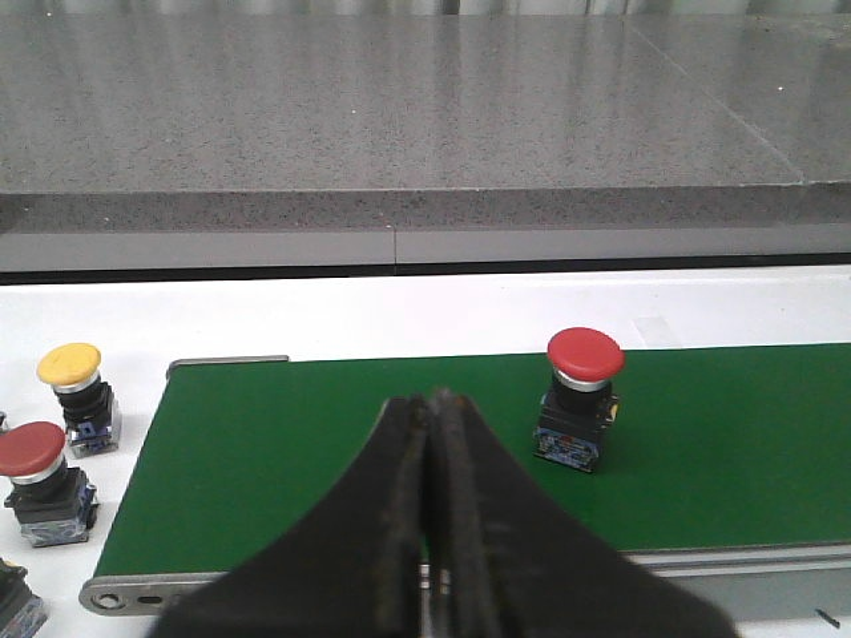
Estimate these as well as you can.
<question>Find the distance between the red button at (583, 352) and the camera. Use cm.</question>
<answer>34 centimetres</answer>
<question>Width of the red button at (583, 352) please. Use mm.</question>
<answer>38 millimetres</answer>
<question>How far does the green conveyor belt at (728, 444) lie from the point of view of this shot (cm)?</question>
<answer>38 centimetres</answer>
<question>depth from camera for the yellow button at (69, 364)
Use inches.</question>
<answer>17 inches</answer>
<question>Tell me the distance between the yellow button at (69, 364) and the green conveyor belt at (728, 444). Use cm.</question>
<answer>41 centimetres</answer>
